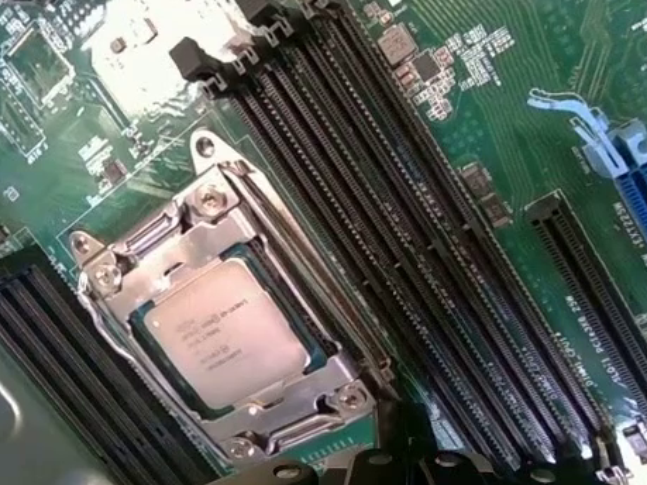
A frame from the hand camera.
- Range to the surface at 282,258?
- Approx. 15.4 cm.
- Tell me the distance from the viewpoint to the surface at 288,45.
- Approx. 13.4 cm.
- If you measured straight from the surface at 206,310 to the surface at 282,258 with a ruler, what would you get?
- Approx. 2.9 cm.
- what is distance between the surface at 396,66 and the surface at 260,16
- Approx. 3.4 cm.
- I need the actual distance from the surface at 288,45 to the surface at 322,66, not the on-screen one.
- Approx. 1.0 cm.
- How far is the surface at 322,66 from where the picture was taken?
- Approx. 13.3 cm.
- So how far away from us is the surface at 396,66 in this picture?
- Approx. 13.3 cm.
- Estimate depth: the surface at 260,16.
- Approx. 12.1 cm.
